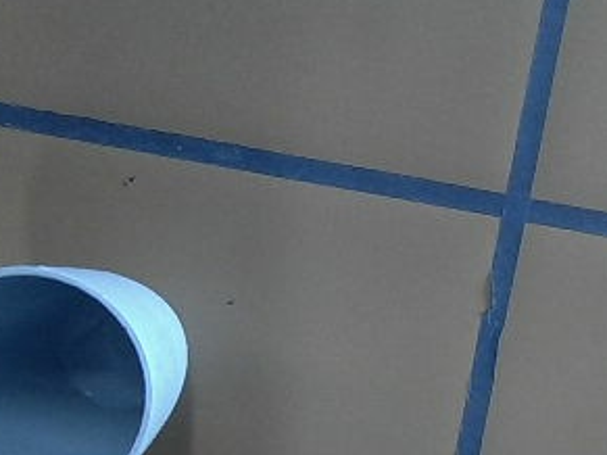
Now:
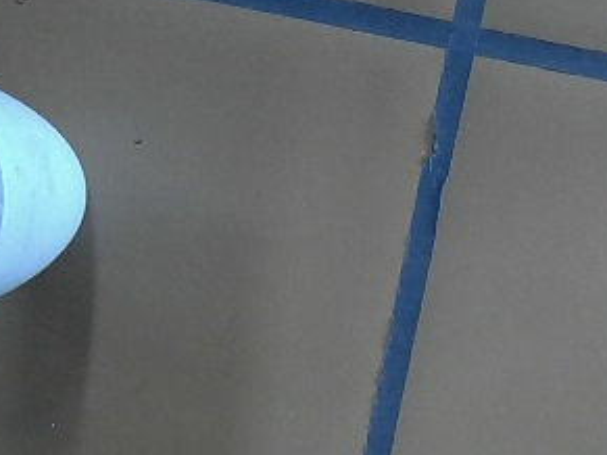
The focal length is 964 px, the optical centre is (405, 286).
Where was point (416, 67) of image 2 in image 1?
[473, 234]
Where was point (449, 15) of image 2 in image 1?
[503, 189]
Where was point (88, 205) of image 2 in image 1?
[189, 363]
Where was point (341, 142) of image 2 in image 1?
[409, 300]
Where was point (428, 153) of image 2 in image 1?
[486, 308]
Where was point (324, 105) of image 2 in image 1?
[394, 268]
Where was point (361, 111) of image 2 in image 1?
[427, 273]
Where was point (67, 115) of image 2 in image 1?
[168, 281]
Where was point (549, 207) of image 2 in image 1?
[594, 353]
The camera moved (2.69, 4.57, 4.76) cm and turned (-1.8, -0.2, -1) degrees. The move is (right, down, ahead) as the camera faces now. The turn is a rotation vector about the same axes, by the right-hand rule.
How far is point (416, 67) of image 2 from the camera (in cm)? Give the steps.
Match in image 1: (473, 234)
Lens distortion: small
Corrected for the turn = (473, 234) rotated by (1.8, 0.2, 1) degrees = (478, 205)
Parallax in y = 205 − 67 = 138 px
Pixels from centre = 205 − 286 = -81 px
Depth = (focal length × move down − pixels from centre × move ahead) / parallax = (964 × 4.57 − (-81) × 4.76) / 138 = (4405.48 − (-385.56)) / 138 = 4791.04 / 138 = 34.7 cm
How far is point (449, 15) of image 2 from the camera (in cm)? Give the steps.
Match in image 1: (503, 189)
Lens distortion: small
Corrected for the turn = (503, 189) rotated by (1.8, 0.2, 1) degrees = (509, 160)
Parallax in y = 160 − 15 = 145 px
Pixels from centre = 160 − 286 = -126 px
Depth = (focal length × move down − pixels from centre × move ahead) / parallax = (964 × 4.57 − (-126) × 4.76) / 145 = (4405.48 − (-599.76)) / 145 = 5005.24 / 145 = 34.5 cm
